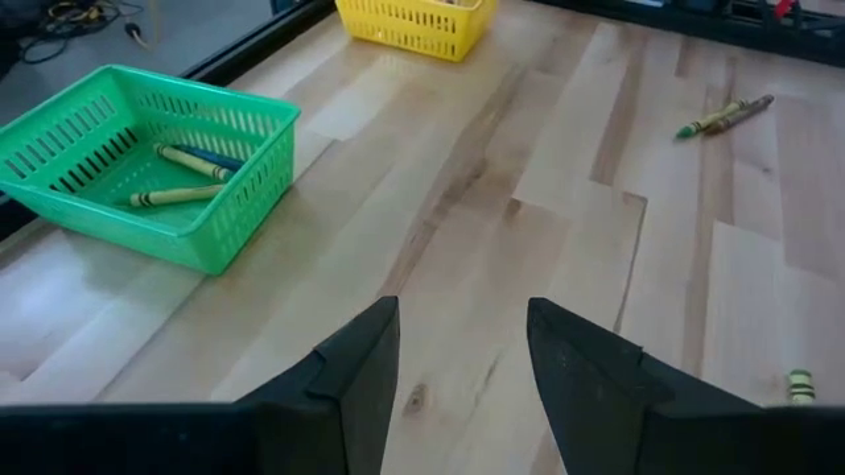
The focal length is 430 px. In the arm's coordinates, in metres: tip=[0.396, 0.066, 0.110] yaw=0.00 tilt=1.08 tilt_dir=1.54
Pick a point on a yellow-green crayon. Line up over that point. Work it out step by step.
Yellow-green crayon: pixel (693, 127)
Spot straight below the gripper: (439, 450)
Offset right in the picture ≈ 0.210 m
Offset up in the picture ≈ 0.237 m
Picture right, in the arm's axes = (cos(yaw), sin(yaw)) = (cos(0.00), sin(0.00)) = (1.000, 0.000)
Picture up, in the arm's axes = (-sin(yaw), cos(yaw)) = (0.000, 1.000)
Move = offset right × picture right + offset up × picture up = 0.210 × (1.000, 0.000) + 0.237 × (0.000, 1.000) = (0.210, 0.237) m
Target = tip + move = (0.396, 0.066) + (0.210, 0.237) = (0.606, 0.303) m
Length of the move = √(0.210² + 0.237²) = 0.317 m
Lined up already (within 0.02 m)? 0.317 ≥ 0.02, so no
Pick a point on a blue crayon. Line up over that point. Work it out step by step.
Blue crayon: pixel (194, 152)
Spot straight below the gripper: (439, 450)
Offset right in the picture ≈ -0.173 m
Offset up in the picture ≈ 0.193 m
Picture right, in the arm's axes = (cos(yaw), sin(yaw)) = (cos(0.00), sin(0.00)) = (1.000, 0.000)
Picture up, in the arm's axes = (-sin(yaw), cos(yaw)) = (0.000, 1.000)
Move = offset right × picture right + offset up × picture up = -0.173 × (1.000, 0.000) + 0.193 × (0.000, 1.000) = (-0.173, 0.193) m
Target = tip + move = (0.396, 0.066) + (-0.173, 0.193) = (0.223, 0.259) m
Length of the move = √((-0.173)² + 0.193²) = 0.259 m
Lined up already (within 0.02 m)? 0.259 ≥ 0.02, so no
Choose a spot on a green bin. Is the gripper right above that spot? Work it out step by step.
Green bin: pixel (81, 160)
Spot straight below the gripper: (439, 450)
Offset right in the picture ≈ -0.236 m
Offset up in the picture ≈ 0.168 m
Picture right, in the arm's axes = (cos(yaw), sin(yaw)) = (cos(0.00), sin(0.00)) = (1.000, 0.000)
Picture up, in the arm's axes = (-sin(yaw), cos(yaw)) = (0.000, 1.000)
Move = offset right × picture right + offset up × picture up = -0.236 × (1.000, 0.000) + 0.168 × (0.000, 1.000) = (-0.236, 0.168) m
Target = tip + move = (0.396, 0.066) + (-0.236, 0.168) = (0.160, 0.234) m
Length of the move = √((-0.236)² + 0.168²) = 0.290 m
Lined up (within 0.02 m)? 0.290 ≥ 0.02, so no
